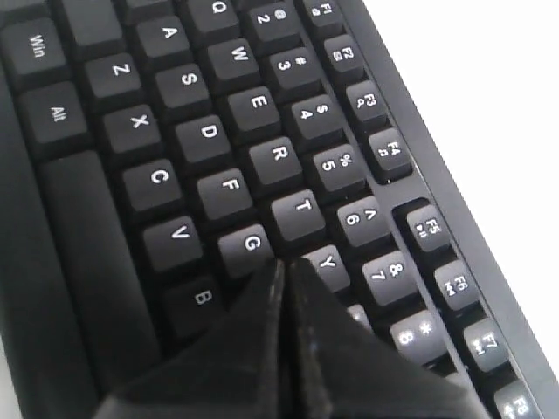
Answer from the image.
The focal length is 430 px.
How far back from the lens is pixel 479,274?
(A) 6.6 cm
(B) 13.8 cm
B
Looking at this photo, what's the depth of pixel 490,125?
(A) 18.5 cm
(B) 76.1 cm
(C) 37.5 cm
A
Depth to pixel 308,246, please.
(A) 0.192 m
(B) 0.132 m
B
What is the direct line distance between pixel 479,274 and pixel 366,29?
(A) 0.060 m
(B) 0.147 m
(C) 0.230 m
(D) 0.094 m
D
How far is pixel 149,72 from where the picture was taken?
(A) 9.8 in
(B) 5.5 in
B
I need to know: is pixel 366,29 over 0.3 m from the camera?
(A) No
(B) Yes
A
